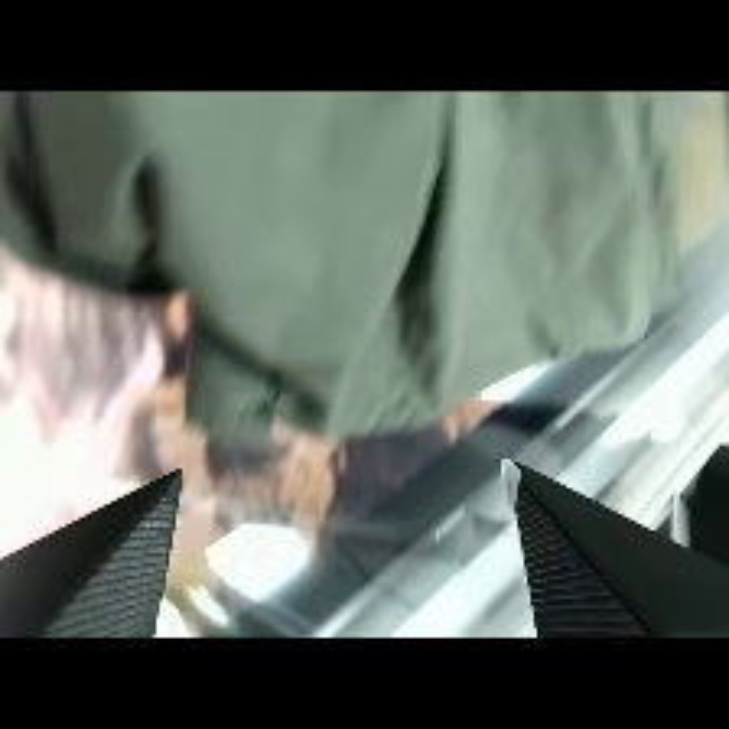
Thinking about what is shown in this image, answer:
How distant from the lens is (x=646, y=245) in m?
0.501

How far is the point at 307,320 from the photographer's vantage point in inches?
11.58

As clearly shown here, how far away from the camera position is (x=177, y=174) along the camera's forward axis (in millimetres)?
244

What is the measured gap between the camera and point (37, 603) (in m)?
0.101

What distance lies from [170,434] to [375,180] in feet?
0.437

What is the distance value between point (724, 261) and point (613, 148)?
0.994 feet

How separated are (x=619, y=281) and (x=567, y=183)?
0.079 m

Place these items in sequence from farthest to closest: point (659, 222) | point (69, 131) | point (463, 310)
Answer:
point (659, 222) → point (463, 310) → point (69, 131)

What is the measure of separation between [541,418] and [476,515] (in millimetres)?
87

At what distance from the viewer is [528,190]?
16.05 inches

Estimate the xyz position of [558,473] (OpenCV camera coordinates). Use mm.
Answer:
(152, 67, 544)

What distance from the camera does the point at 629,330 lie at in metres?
0.490

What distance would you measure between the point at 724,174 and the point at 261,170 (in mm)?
506

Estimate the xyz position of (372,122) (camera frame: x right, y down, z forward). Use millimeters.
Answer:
(13, -100, 305)

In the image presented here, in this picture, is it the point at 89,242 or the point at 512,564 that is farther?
the point at 512,564

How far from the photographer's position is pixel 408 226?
1.065ft

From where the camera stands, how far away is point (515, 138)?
1.301 ft

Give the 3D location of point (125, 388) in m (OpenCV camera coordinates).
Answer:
(-0.084, 0.005, 0.307)

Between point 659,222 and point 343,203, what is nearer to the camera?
point 343,203

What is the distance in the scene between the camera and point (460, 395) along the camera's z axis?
0.404 m

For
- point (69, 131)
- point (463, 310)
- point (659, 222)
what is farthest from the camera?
point (659, 222)

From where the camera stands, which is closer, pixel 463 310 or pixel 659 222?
pixel 463 310

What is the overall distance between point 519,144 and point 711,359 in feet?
1.278
